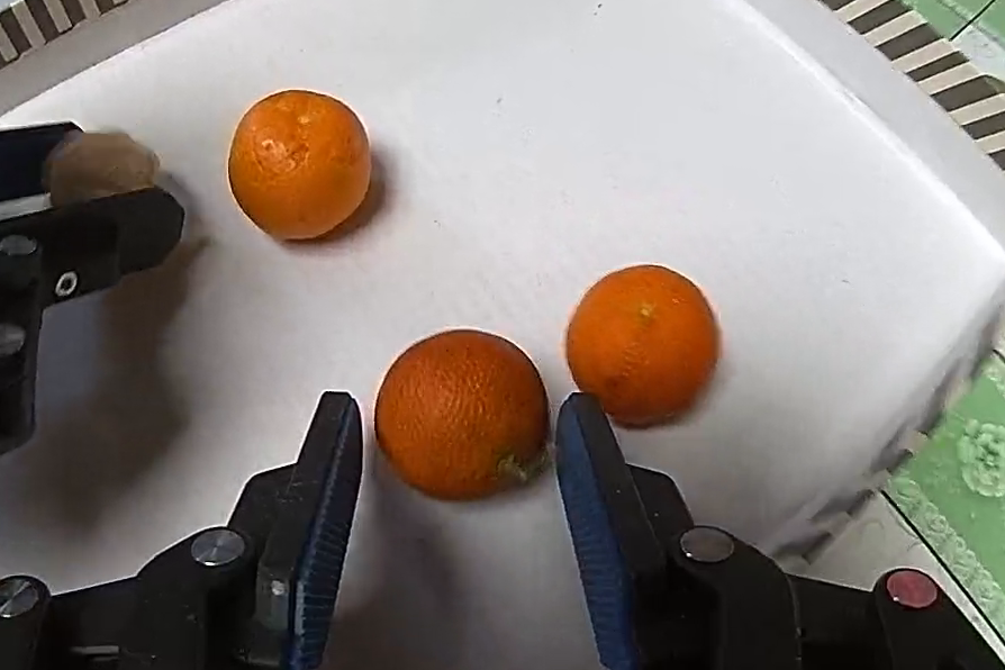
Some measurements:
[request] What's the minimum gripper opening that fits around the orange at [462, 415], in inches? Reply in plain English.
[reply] A gripper closing on the orange at [462, 415] needs an opening of about 1.2 in.
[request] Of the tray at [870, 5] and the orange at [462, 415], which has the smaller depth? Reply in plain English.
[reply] Between the tray at [870, 5] and the orange at [462, 415], the one more in the foreground is the orange.
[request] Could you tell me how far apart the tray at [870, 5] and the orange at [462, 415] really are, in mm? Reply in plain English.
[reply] The distance of the tray at [870, 5] from the orange at [462, 415] is about 167 mm.
